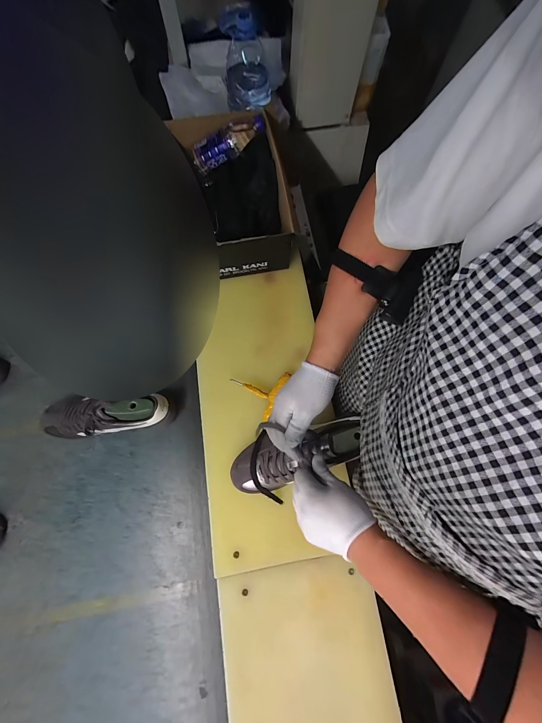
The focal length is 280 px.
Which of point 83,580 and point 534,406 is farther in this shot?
point 83,580

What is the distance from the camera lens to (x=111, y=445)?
61.5 centimetres

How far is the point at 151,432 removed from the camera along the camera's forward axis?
0.62 metres

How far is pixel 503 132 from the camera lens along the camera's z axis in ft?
0.65

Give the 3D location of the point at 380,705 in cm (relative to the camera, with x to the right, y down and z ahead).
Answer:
(17.9, 56.1, 46.5)

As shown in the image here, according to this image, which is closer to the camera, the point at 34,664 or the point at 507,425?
the point at 507,425

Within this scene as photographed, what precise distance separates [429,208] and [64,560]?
32.33 inches

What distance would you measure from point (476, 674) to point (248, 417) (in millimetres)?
440

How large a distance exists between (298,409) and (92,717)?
2.170 ft

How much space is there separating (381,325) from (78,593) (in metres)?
0.74

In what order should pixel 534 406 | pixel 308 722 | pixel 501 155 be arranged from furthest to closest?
pixel 308 722
pixel 501 155
pixel 534 406

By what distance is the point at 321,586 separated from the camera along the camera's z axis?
500 mm

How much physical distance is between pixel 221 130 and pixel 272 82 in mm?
299

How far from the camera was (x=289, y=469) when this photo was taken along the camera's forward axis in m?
0.48

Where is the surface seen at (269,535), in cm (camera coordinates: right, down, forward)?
(-0.3, 31.4, 51.4)

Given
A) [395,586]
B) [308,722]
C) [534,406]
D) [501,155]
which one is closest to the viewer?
[534,406]

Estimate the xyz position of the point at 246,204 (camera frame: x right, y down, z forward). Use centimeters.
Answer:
(-5.6, -35.4, 64.1)

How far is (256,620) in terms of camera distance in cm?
48.9

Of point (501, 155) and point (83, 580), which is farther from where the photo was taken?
point (83, 580)

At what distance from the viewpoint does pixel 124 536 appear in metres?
0.56

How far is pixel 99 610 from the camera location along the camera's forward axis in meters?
0.53

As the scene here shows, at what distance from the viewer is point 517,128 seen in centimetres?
18.9

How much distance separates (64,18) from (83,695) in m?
1.41
